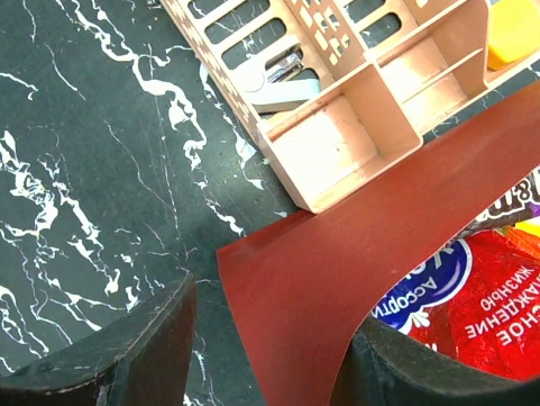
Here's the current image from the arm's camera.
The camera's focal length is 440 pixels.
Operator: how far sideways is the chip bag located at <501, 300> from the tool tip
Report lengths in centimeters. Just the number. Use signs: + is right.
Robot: 13.8
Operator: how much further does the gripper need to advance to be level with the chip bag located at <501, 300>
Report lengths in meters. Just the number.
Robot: 0.050
